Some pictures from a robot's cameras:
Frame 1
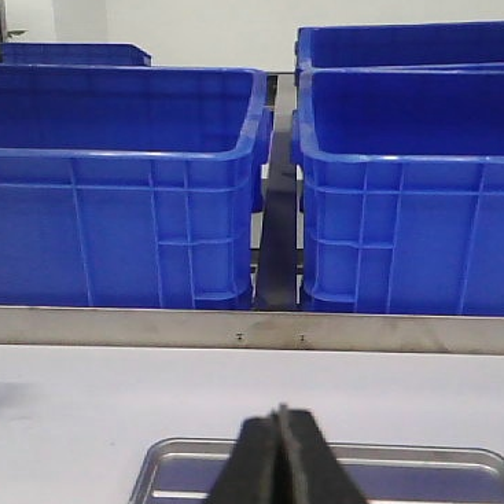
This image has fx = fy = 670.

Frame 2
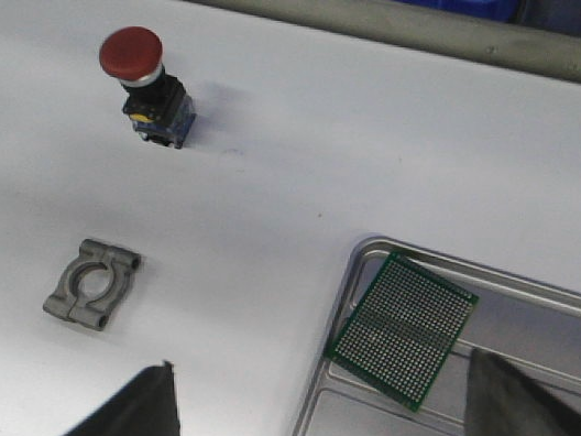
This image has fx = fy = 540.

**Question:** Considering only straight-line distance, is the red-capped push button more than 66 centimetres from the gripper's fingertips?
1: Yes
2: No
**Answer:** 2: No

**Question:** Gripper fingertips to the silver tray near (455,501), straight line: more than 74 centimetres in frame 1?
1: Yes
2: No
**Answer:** 2: No

